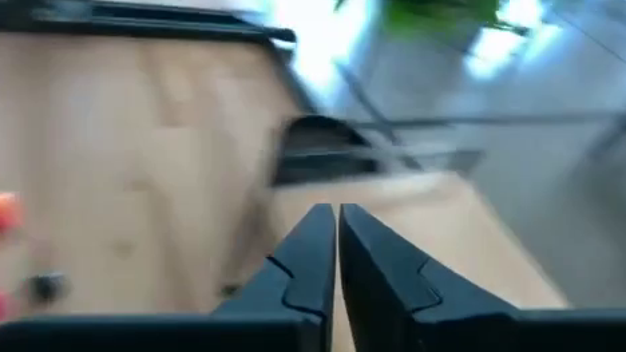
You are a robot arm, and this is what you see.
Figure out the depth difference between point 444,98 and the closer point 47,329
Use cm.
about 261.0 cm

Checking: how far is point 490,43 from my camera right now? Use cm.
about 346.2 cm

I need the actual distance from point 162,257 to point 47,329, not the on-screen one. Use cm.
about 40.4 cm

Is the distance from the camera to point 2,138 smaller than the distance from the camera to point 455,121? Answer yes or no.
yes

